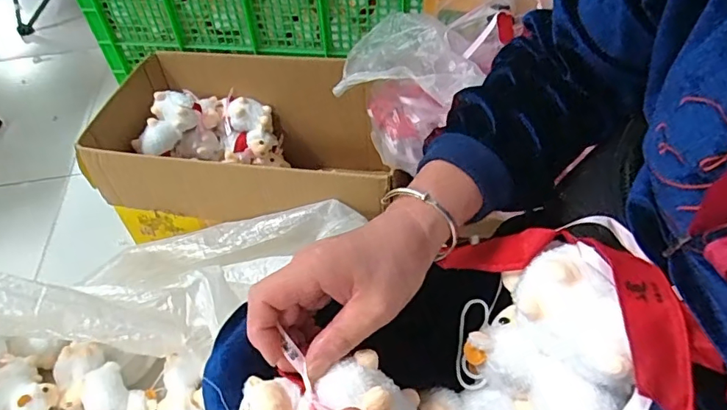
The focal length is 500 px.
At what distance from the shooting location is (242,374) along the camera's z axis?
0.35 m

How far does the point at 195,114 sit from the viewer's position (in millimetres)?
927

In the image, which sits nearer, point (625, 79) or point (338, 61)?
point (625, 79)

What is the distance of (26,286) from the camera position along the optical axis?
2.073ft

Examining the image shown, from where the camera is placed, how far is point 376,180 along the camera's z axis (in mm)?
707

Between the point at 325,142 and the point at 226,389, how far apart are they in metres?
0.73

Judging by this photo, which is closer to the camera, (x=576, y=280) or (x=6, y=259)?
(x=576, y=280)

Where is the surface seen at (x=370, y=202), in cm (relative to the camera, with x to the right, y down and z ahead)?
(0.9, -0.5, 72.7)

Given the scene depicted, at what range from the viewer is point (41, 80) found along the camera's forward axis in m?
1.35

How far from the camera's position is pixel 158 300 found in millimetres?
759

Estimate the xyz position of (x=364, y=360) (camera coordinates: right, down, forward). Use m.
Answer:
(0.000, 0.099, 0.324)

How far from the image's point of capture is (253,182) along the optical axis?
0.75 meters

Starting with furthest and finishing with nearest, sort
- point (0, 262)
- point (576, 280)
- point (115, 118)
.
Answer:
1. point (0, 262)
2. point (115, 118)
3. point (576, 280)

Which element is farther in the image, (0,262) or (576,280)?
(0,262)

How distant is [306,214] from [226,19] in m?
0.42

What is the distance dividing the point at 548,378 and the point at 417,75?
40.6 centimetres

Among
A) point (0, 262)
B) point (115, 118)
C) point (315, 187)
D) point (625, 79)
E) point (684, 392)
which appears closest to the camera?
point (684, 392)

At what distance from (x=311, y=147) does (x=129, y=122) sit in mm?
359

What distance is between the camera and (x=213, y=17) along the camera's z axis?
0.89 m

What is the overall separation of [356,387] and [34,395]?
622mm

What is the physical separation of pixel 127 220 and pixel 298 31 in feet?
1.53

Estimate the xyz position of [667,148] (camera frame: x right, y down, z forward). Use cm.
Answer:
(16.6, -3.1, 28.6)

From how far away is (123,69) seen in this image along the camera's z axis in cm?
100.7
